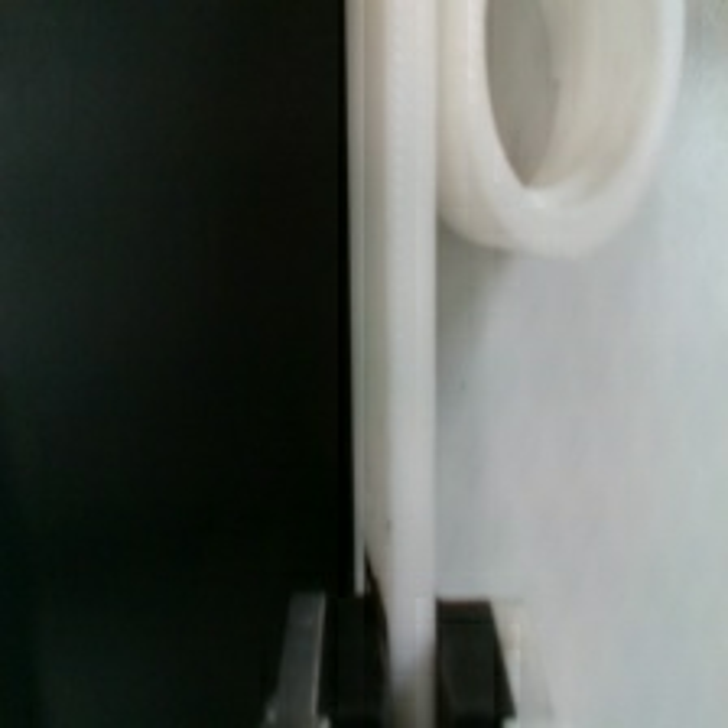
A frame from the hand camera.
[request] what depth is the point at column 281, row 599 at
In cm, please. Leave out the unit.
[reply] 10.8
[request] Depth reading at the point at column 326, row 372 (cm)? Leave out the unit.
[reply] 10.5
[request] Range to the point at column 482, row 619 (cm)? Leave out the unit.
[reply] 9.0
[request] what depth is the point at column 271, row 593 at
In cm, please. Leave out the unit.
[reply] 10.8
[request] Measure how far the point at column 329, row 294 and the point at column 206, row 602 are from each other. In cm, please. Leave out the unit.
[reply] 4.4
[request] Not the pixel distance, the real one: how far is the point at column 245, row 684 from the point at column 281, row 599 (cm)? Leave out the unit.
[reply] 1.3
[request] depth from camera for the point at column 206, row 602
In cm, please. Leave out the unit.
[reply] 10.5
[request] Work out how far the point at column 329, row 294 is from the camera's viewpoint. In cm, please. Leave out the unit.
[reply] 10.3
